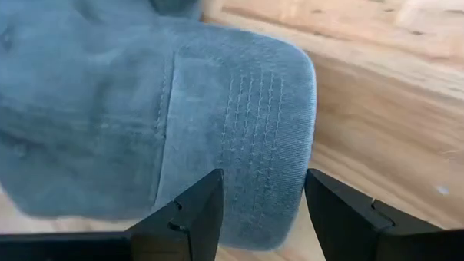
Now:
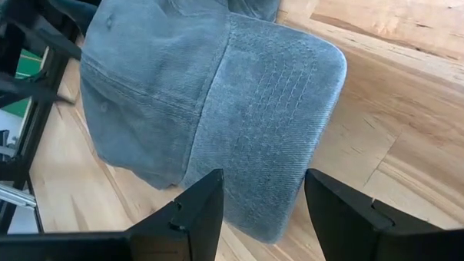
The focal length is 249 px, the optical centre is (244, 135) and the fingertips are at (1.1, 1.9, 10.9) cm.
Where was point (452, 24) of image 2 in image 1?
[341, 9]
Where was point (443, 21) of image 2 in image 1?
[334, 6]
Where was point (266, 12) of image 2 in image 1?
[191, 11]
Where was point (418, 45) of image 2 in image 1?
[317, 29]
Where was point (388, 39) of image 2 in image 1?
[291, 26]
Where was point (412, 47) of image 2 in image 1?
[312, 32]
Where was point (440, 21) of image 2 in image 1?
[332, 5]
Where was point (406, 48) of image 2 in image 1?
[307, 33]
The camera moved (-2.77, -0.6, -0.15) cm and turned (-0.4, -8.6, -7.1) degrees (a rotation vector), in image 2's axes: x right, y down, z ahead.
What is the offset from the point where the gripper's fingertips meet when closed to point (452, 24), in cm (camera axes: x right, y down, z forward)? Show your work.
In image 1: (341, 9)
Lens distortion: small
Without the rotation = (341, 9) rotated by (0.4, 8.6, 7.1) degrees = (404, 13)
Shift in x = 404 − 452 = -48 px
Pixels from centre = 404 − 244 = 160 px
Depth = (focal length × move right − pixels from centre × move ahead) ÷ shift = (249 × (-2.77) − 160 × (-0.15)) ÷ (-48) = (-689.73 − (-24)) ÷ (-48) = -665.73 ÷ (-48) = 13.9 cm
Right of the camera = (x − centre x) × depth ÷ focal length = (452 − 244) × 13.9 ÷ 249 = 11.6 cm
Down from the camera = (y − centre y) × depth ÷ focal length = (24 − 135) × 13.9 ÷ 249 = -6.2 cm
From the fingertips = (right, down, depth) − fingertips = (11.6, -6.2, 13.9) − (1.1, 1.9, 10.9) = (10.5, -8.1, 3.0) cm
Between the fingers? no
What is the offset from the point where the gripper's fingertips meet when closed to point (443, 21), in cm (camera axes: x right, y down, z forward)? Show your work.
In image 1: (334, 6)
Lens distortion: small
Without the rotation = (334, 6) rotated by (0.4, 8.6, 7.1) degrees = (397, 9)
Shift in x = 397 − 443 = -46 px
Pixels from centre = 397 − 244 = 153 px
Depth = (focal length × move right − pixels from centre × move ahead) ÷ shift = (249 × (-2.77) − 153 × (-0.15)) ÷ (-46) = (-689.73 − (-22.95)) ÷ (-46) = -666.78 ÷ (-46) = 14.5 cm
Right of the camera = (x − centre x) × depth ÷ focal length = (443 − 244) × 14.5 ÷ 249 = 11.6 cm
Down from the camera = (y − centre y) × depth ÷ focal length = (21 − 135) × 14.5 ÷ 249 = -6.6 cm
From the fingertips = (right, down, depth) − fingertips = (11.6, -6.6, 14.5) − (1.1, 1.9, 10.9) = (10.5, -8.5, 3.6) cm
Between the fingers? no
